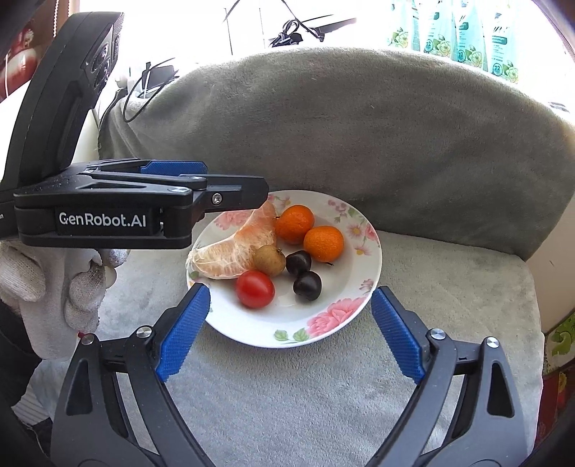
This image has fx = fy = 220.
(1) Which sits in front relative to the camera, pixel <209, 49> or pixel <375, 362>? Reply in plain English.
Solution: Closer: pixel <375, 362>
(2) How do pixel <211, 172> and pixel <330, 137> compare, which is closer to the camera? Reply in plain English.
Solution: Pixel <330, 137> is closest.
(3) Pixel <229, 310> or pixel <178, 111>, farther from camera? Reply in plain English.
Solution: Pixel <178, 111> sits farther back.
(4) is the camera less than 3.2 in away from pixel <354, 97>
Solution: nope
